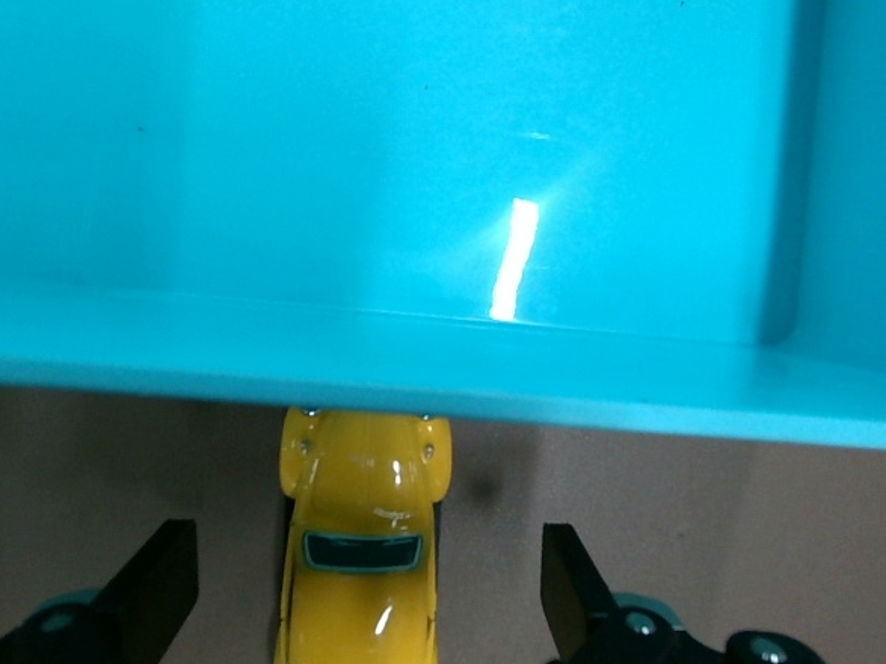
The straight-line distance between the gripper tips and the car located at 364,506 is 0.023 m.
